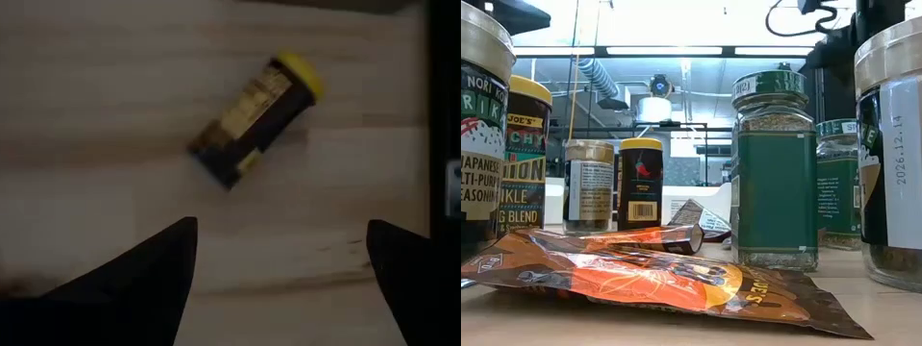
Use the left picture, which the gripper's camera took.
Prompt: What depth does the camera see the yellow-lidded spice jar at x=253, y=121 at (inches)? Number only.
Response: 9.0

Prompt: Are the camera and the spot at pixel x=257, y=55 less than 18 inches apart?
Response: yep

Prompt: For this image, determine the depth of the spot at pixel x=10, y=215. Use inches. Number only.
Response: 10.8

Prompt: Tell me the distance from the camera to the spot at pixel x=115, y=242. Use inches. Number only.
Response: 10.9

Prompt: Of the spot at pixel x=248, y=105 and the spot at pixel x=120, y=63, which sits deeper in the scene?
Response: spot at pixel x=120, y=63

